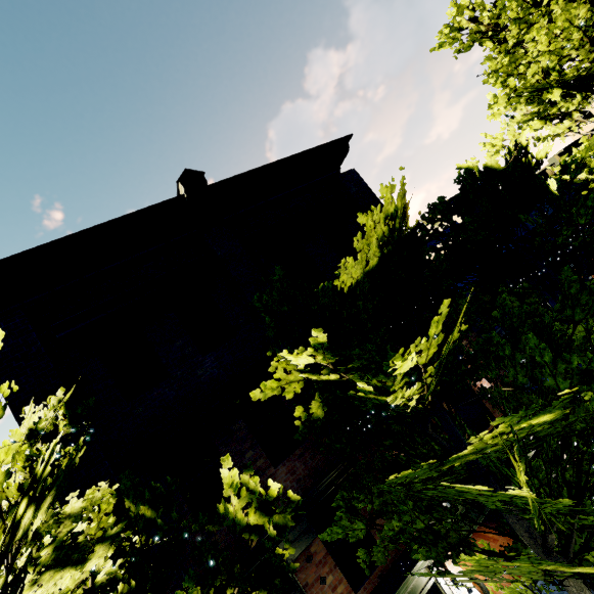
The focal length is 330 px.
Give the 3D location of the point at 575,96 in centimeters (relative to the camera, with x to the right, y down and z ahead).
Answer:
(1155, -832, 1399)

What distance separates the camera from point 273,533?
3226 millimetres

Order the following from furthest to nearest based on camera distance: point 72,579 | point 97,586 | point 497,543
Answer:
point 497,543
point 72,579
point 97,586

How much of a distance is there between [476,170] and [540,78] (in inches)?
350

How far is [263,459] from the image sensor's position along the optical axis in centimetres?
724

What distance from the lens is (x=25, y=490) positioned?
397 centimetres

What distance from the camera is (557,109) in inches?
575

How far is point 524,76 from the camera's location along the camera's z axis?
1321cm

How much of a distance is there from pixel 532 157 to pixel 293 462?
9.11 metres

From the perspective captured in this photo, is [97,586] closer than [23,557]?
Yes

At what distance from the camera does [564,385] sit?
411 cm

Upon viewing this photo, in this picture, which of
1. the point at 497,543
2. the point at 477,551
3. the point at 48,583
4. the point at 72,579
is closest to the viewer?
the point at 48,583

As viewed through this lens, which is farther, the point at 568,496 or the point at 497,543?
the point at 497,543

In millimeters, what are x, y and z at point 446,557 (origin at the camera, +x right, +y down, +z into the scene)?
(2098, 3677, 4601)

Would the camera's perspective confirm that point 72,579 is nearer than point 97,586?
No

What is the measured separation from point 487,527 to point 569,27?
15488 mm

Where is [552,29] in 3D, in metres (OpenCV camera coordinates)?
(8.72, -9.15, 11.52)

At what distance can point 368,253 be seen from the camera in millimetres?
5283

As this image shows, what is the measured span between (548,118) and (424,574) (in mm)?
18393

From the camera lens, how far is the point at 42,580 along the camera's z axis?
151 inches

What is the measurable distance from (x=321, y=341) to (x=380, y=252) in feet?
6.54

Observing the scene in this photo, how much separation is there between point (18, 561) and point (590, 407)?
9029 mm

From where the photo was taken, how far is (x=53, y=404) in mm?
5517
